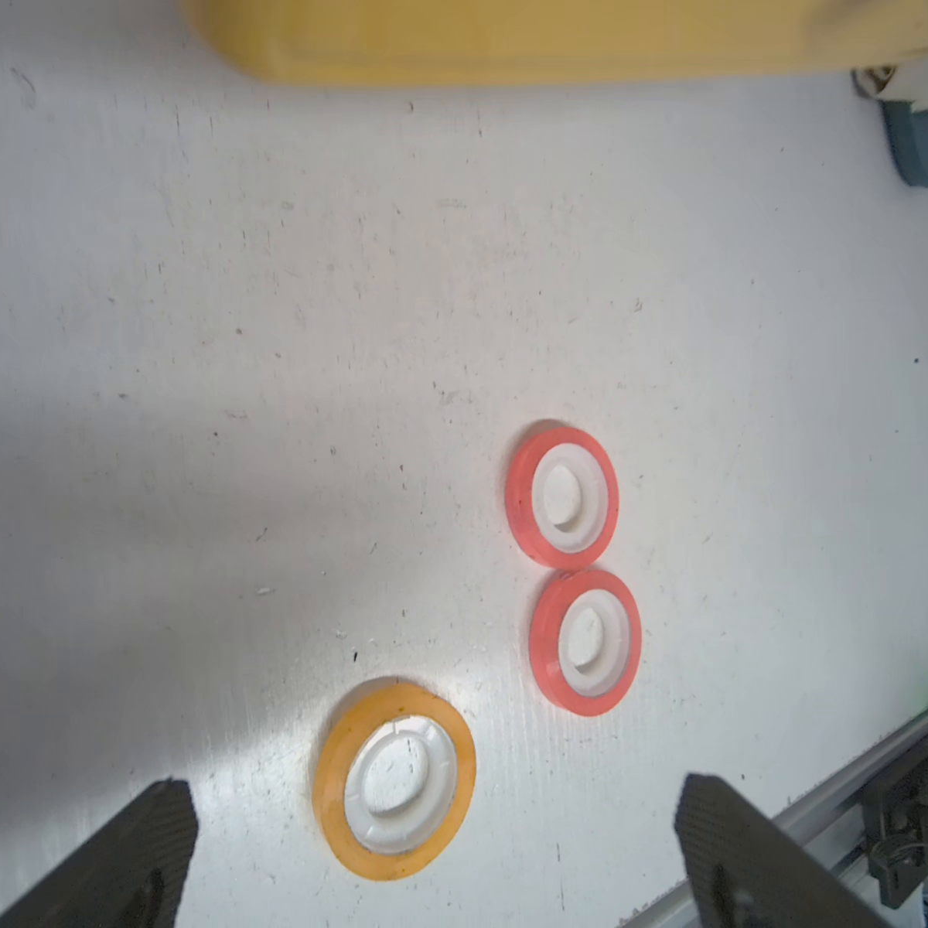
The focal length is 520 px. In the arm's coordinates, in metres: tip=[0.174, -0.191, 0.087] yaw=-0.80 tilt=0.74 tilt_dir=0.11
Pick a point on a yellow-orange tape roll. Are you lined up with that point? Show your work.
Yellow-orange tape roll: at (400, 704)
Spot straight below the gripper: (278, 683)
Offset right in the picture ≈ 0.040 m
Offset up in the picture ≈ -0.010 m
Picture right, in the arm's axes = (cos(yaw), sin(yaw)) = (cos(-0.80), sin(-0.80)) = (0.697, -0.717)
Picture up, in the arm's axes = (-sin(yaw), cos(yaw)) = (0.717, 0.697)
Move = offset right · picture right + offset up · picture up = 0.040 · (0.697, -0.717) + (-0.010) · (0.717, 0.697) = (0.021, -0.036) m
Goal = tip + move = (0.174, -0.191) + (0.021, -0.036) = (0.195, -0.227) m
Distance to move = √(0.021² + (-0.036)²) = 0.042 m
Lined up (within 0.02 m)? 0.042 ≥ 0.02, so no
